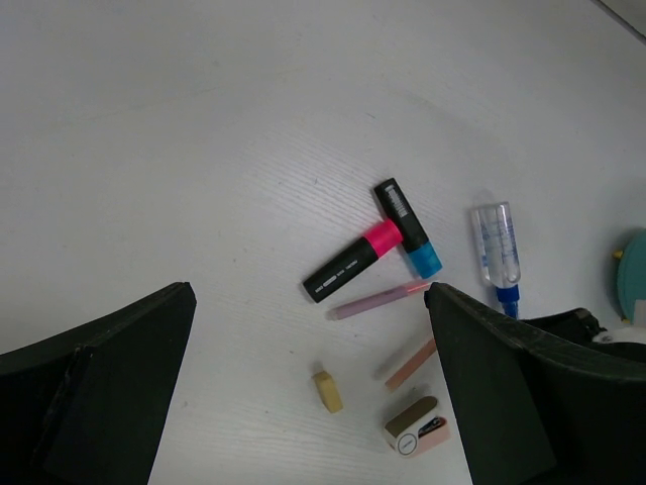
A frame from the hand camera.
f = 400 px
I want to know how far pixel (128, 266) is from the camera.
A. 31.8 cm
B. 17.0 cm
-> A. 31.8 cm
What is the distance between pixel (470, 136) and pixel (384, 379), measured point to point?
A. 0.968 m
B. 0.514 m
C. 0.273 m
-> C. 0.273 m
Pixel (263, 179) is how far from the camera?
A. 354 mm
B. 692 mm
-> A. 354 mm
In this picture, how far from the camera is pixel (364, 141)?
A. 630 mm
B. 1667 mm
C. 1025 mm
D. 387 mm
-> D. 387 mm
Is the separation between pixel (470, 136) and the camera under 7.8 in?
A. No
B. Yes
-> A. No
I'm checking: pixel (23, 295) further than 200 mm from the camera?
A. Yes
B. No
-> A. Yes
